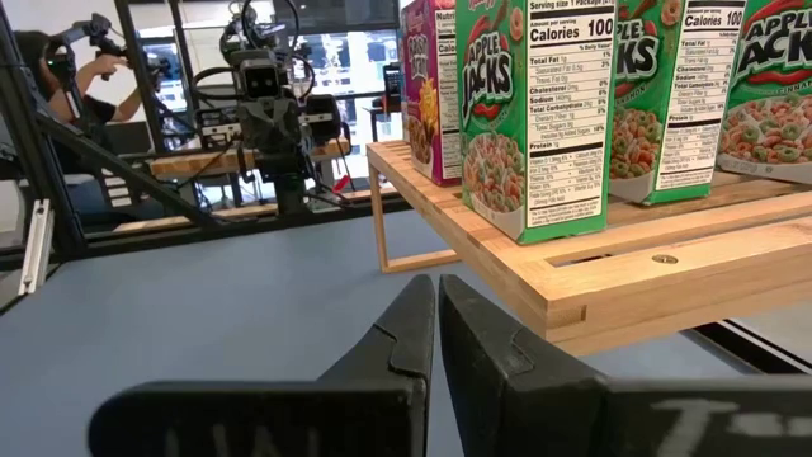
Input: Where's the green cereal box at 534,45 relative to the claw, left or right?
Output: right
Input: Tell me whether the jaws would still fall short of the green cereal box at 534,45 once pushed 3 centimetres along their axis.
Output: Yes.
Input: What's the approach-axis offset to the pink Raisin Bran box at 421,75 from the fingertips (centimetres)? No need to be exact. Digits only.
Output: 19
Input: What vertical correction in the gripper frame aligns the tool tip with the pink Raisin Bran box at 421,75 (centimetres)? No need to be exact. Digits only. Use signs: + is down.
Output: -5
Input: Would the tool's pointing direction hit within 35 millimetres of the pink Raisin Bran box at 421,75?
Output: No.
